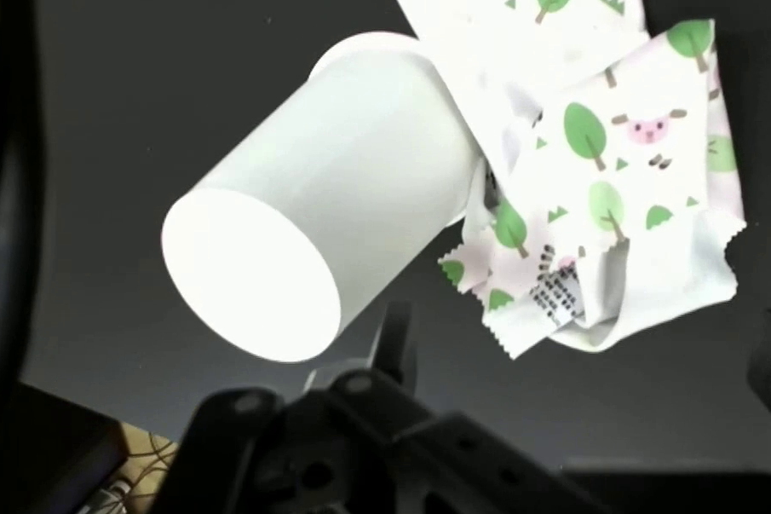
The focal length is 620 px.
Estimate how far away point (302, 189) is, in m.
0.197
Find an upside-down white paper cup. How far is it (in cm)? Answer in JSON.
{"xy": [347, 158], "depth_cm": 21.2}
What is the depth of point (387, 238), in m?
0.215
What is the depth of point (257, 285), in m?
0.194
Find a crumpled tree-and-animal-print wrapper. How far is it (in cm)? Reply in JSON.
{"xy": [603, 150], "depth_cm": 22.3}
